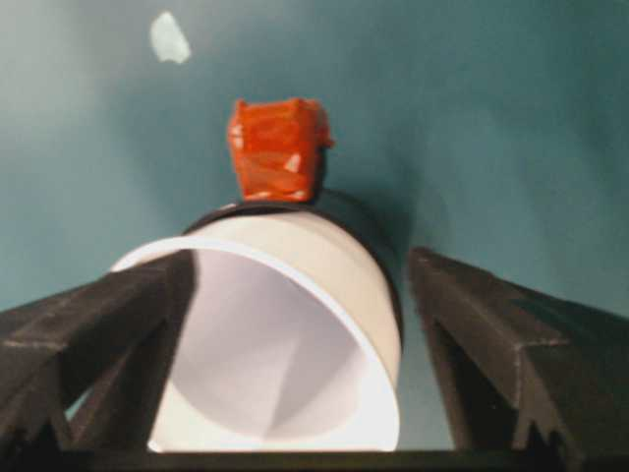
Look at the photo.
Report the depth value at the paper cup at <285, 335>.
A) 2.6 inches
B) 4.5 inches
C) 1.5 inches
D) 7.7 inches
D
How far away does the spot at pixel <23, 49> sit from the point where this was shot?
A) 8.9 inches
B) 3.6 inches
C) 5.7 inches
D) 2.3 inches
A
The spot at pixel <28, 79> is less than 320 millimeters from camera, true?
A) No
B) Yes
B
